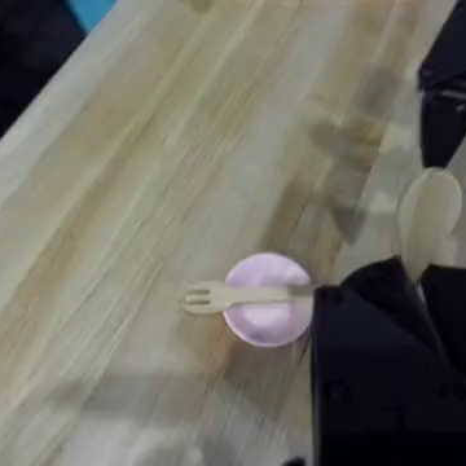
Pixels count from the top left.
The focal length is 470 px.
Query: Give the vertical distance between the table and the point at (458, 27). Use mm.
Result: 221 mm.
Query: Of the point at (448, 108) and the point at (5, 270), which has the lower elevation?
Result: The point at (5, 270).
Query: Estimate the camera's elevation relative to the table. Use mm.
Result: 389 mm.
